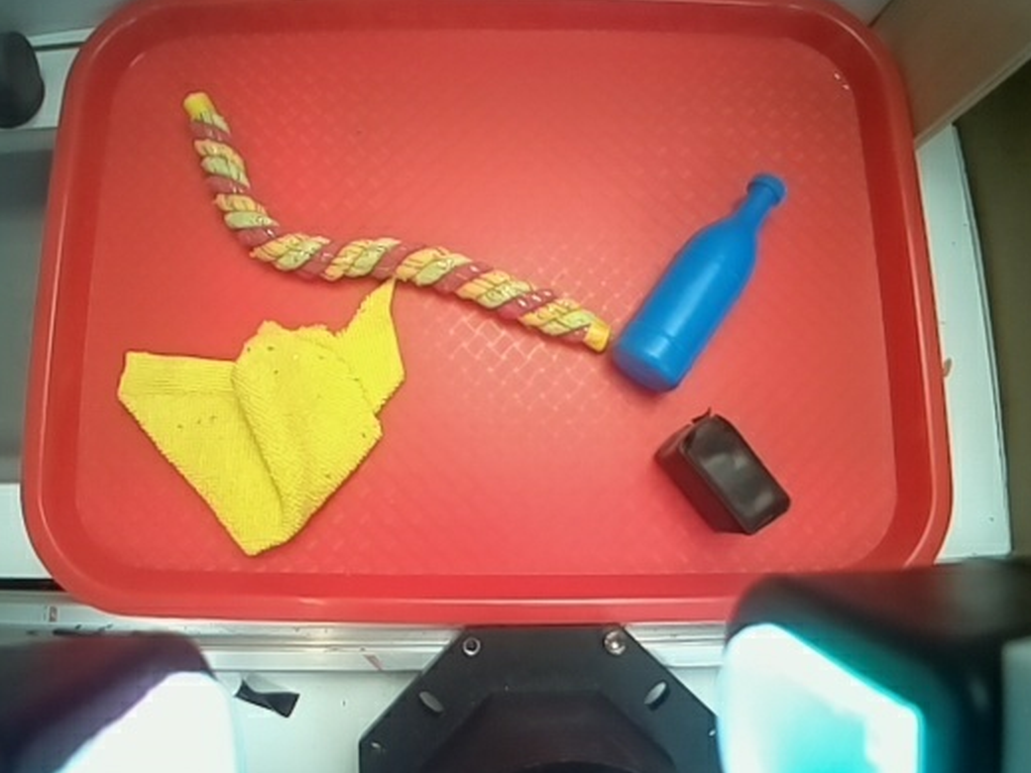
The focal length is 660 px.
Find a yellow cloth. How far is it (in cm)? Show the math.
Location: (268, 429)
Endpoints: (254, 338), (304, 523)
Size in the image = √((304 − 254)² + (523 − 338)²) = 192 px
Actual size ≈ 8.0 cm
Distance = focal length × actual size ÷ size in the image = 660 × 8.0 ÷ 192 = 27.5 cm
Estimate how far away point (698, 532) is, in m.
0.286
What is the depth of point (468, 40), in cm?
30.9
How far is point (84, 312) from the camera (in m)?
0.292
